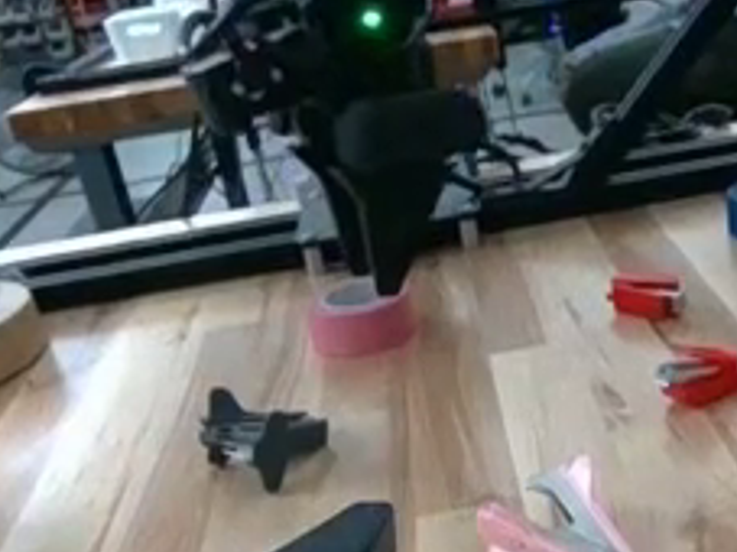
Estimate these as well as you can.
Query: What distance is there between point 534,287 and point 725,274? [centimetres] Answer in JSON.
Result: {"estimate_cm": 11.8}
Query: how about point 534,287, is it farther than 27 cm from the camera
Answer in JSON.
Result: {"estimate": true}
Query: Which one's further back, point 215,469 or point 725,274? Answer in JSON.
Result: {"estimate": "point 725,274"}
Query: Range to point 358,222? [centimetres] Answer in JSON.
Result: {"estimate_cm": 56.6}
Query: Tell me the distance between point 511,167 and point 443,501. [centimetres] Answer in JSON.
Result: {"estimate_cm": 40.6}
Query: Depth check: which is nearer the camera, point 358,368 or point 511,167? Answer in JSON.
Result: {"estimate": "point 358,368"}
